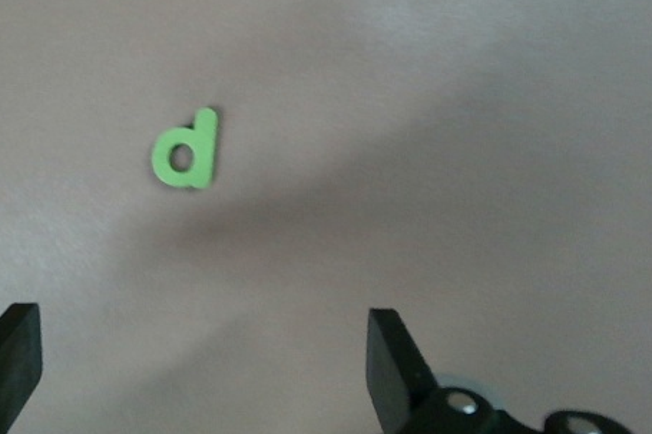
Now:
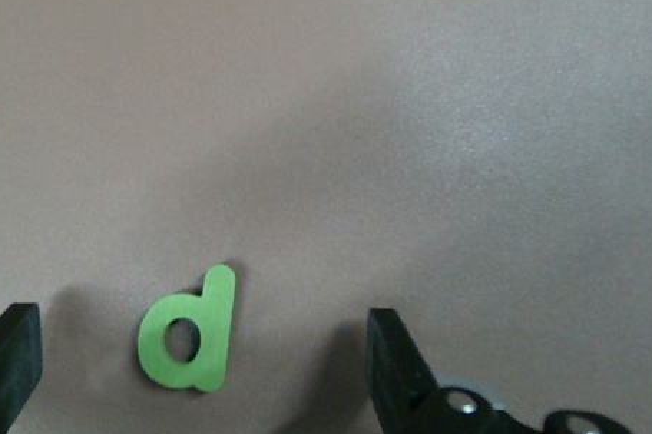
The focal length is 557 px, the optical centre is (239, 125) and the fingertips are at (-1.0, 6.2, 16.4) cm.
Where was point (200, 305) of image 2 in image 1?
[193, 135]
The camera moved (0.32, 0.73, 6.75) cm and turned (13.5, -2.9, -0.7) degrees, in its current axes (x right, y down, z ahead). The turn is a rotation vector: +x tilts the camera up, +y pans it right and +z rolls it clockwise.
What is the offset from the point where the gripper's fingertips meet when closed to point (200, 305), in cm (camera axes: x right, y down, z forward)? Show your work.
In image 1: (193, 135)
Lens distortion: small
With the camera's turn undone = (193, 135) rotated by (-13.5, 2.9, 0.7) degrees = (219, 269)
Disparity in y = 269 − 305 = -36 px
Pixels from centre = 269 − 125 = 144 px
Depth = (focal length × move down − pixels from centre × move ahead) ÷ disparity = (557 × 0.73 − 144 × 6.75) ÷ (-36) = (406.61 − 972) ÷ (-36) = -565.39 ÷ (-36) = 15.7 cm
Right of the camera = (x − centre x) × depth ÷ focal length = (200 − 239) × 15.7 ÷ 557 = -1.1 cm
Down from the camera = (y − centre y) × depth ÷ focal length = (305 − 125) × 15.7 ÷ 557 = 5.1 cm
From the fingertips = (right, down, depth) − fingertips = (-1.1, 5.1, 15.7) − (-1.0, 6.2, 16.4) = (-0.1, -1.1, -0.7) cm
Would closing now pinch that exact spot? maybe
